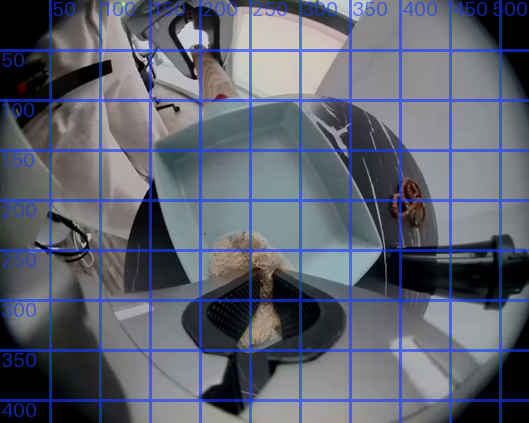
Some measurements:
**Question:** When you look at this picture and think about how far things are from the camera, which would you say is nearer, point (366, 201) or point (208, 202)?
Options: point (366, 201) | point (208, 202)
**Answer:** point (208, 202)

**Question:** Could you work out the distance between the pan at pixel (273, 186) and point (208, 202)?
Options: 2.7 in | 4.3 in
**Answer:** 2.7 in

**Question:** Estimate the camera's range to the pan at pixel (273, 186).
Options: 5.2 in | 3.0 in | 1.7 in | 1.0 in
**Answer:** 5.2 in

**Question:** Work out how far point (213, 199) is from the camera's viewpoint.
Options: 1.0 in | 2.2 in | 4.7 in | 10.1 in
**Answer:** 4.7 in

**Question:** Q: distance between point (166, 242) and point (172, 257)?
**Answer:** 0.6 in.

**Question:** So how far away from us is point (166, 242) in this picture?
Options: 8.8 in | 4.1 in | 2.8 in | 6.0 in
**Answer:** 4.1 in

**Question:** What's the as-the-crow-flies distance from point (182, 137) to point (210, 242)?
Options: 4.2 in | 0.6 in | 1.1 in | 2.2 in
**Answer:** 4.2 in

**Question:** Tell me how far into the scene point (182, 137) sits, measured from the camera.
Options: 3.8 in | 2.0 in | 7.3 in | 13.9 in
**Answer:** 3.8 in

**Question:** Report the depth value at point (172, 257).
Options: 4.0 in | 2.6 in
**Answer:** 4.0 in

